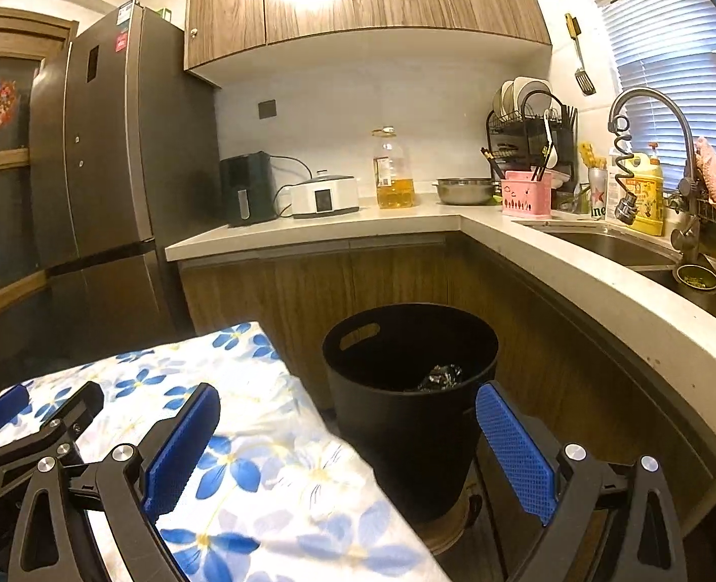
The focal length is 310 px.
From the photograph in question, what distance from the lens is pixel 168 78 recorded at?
0.836 metres

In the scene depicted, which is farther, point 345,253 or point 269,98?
point 269,98

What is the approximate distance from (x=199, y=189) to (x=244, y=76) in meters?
0.607

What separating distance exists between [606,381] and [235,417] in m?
0.475

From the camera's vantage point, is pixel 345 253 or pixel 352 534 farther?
pixel 345 253

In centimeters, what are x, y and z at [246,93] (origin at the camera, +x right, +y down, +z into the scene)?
(-53.5, -97.7, 125.2)

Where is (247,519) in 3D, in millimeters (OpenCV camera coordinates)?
(-100, 211, 219)

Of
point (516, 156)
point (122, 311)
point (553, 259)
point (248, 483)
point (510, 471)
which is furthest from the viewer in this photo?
point (516, 156)

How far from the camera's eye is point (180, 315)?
3.273 feet

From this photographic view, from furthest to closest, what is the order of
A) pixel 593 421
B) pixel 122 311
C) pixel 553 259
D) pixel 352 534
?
pixel 122 311
pixel 553 259
pixel 593 421
pixel 352 534

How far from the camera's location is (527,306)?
0.524m

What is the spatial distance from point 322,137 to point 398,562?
1.489 metres

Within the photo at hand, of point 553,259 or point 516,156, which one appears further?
point 516,156

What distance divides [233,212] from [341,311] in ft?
2.043

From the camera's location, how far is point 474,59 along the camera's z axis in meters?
1.127

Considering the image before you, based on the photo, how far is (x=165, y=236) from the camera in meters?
0.939

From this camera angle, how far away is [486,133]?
1.289 m

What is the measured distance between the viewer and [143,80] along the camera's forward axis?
69.5cm

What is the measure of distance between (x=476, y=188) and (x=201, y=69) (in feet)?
4.099

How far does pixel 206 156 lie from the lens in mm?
1224

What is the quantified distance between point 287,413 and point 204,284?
2.594ft

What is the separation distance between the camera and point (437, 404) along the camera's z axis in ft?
0.926

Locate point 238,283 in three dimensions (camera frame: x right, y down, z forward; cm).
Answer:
(-39.5, -2.5, 98.6)
